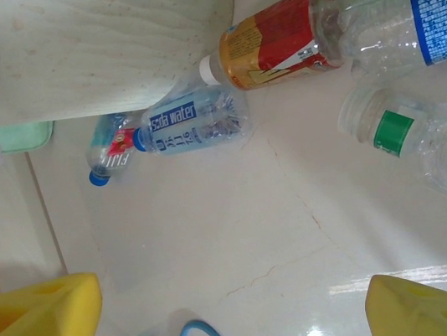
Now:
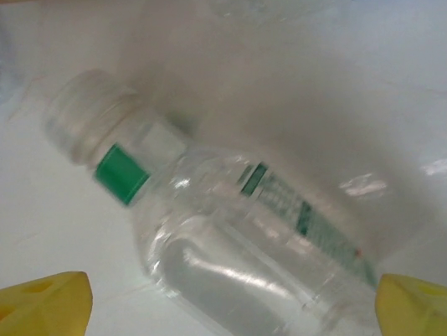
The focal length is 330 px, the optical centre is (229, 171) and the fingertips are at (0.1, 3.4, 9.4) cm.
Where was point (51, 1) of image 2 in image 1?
[272, 85]
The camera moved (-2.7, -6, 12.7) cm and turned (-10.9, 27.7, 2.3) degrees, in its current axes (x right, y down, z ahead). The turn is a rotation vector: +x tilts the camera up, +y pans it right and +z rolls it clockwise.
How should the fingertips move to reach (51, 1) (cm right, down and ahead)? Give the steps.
Same point in image 1: (272, 85)
Lens distortion: small
Without the rotation = (272, 85) rotated by (10.9, -27.7, -2.3) degrees = (98, 6)
Shift in x = 98 - 51 = 47 px
Pixels from centre = 98 - 229 = -131 px
Depth = (focal length × move right - pixels from centre × move ahead) / shift = (330 × (-2.7) - (-131) × 12.7) / 47 = (-891 - (-1663.7)) / 47 = 772.7 / 47 = 16.4 cm
Right of the camera ≈ -9.0 cm
Down from the camera ≈ -8.6 cm
Offset = (right, down, depth) - fingertips = (-9.0, -8.6, 16.4) - (0.1, 3.4, 9.4) = (-9.1, -12.0, 7.0) cm
Would closing now pinch that exact spot? no
